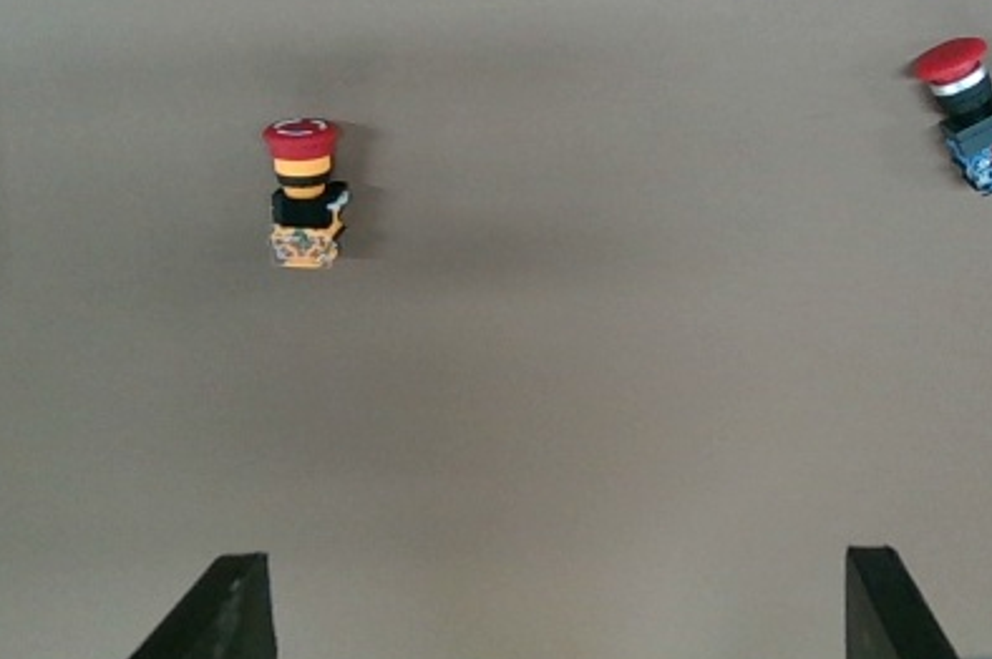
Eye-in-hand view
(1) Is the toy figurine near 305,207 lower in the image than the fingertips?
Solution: No.
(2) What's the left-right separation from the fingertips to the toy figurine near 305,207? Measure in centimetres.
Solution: 15.5 centimetres left.
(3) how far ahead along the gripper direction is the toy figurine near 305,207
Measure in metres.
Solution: About 0.364 metres.
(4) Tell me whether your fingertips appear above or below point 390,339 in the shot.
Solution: Below.
